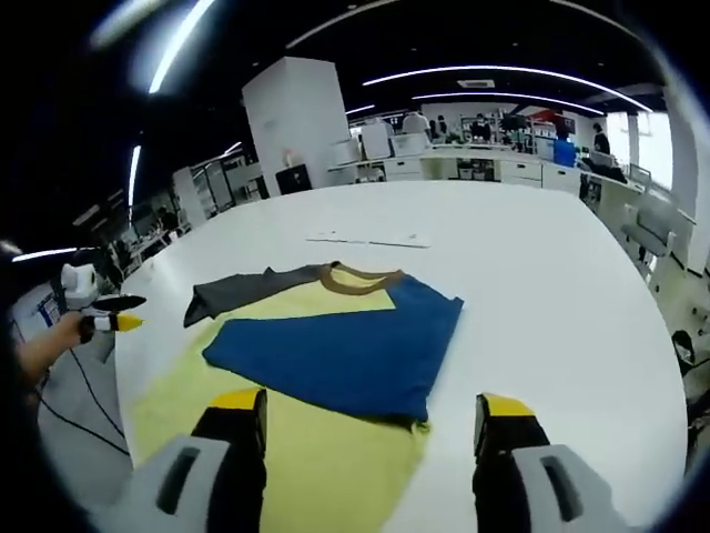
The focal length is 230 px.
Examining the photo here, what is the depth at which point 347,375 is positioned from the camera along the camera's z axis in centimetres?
21.4

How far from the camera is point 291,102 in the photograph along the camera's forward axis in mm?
2214

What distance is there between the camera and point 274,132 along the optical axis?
244.5 centimetres

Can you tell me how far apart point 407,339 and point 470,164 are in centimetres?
497.5

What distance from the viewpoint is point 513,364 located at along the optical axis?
18.6 cm

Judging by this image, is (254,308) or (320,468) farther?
(254,308)

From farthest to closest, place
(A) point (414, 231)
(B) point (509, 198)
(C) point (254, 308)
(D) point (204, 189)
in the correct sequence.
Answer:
(D) point (204, 189) > (B) point (509, 198) > (A) point (414, 231) > (C) point (254, 308)

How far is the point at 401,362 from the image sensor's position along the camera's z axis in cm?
21.2

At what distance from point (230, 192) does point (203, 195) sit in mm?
736

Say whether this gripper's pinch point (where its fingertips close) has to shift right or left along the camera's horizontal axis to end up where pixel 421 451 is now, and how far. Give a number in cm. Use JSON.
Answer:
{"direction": "right", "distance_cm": 3.0}

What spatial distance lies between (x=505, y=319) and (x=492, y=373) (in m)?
0.078

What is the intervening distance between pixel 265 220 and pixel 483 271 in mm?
843

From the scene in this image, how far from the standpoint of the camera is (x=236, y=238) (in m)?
0.755

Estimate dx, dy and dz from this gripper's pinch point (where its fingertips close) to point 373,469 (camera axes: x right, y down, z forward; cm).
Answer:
(-0.6, 8.4, 1.0)

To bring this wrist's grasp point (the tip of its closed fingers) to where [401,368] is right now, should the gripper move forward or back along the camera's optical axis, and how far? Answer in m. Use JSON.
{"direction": "forward", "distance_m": 0.079}

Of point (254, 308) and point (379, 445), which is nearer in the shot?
point (379, 445)

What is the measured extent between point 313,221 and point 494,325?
59.3 cm

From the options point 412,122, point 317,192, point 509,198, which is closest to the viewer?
point 509,198

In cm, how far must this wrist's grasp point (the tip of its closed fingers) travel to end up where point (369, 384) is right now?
8.1

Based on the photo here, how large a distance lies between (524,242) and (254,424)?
469 millimetres

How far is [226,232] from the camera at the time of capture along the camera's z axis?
0.898 m

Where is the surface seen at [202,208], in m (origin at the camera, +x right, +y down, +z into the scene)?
(-4.111, -1.921, 4.579)

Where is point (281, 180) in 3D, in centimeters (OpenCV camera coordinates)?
(-105.2, -128.4, 253.9)

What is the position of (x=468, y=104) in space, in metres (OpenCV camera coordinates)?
(2.729, -4.833, 4.468)

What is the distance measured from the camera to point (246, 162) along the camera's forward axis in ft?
9.531

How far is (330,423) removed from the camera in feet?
0.583
